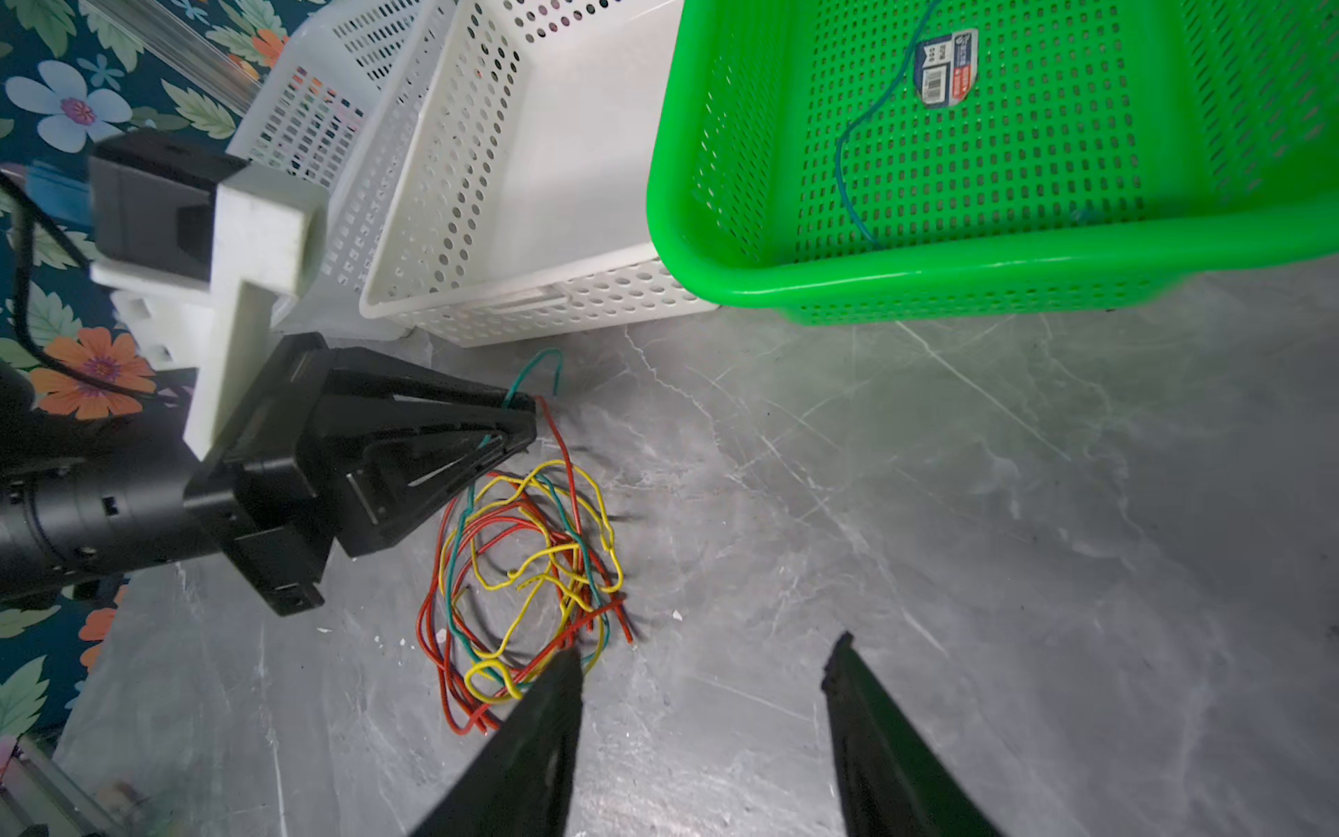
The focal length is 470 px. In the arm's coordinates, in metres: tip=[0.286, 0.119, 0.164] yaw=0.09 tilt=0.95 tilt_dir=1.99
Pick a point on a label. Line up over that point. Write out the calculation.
Label: pixel (944, 65)
Going straight down, the gripper lands at: (826, 650)
Gap right in the image ≈ 0.107 m
Gap up in the image ≈ 0.311 m
Image right, in the arm's axes = (cos(yaw), sin(yaw)) = (cos(0.09), sin(0.09)) = (0.996, 0.090)
Image up, in the arm's axes = (-sin(yaw), cos(yaw)) = (-0.090, 0.996)
Move = gap right · image right + gap up · image up = 0.107 · (0.996, 0.090) + 0.311 · (-0.090, 0.996) = (0.079, 0.319) m
Goal = tip + move = (0.286, 0.119) + (0.079, 0.319) = (0.365, 0.438) m
Distance to move = √(0.079² + 0.319²) = 0.329 m
Lined up before moving (within 0.02 m)? 0.329 ≥ 0.02, so no
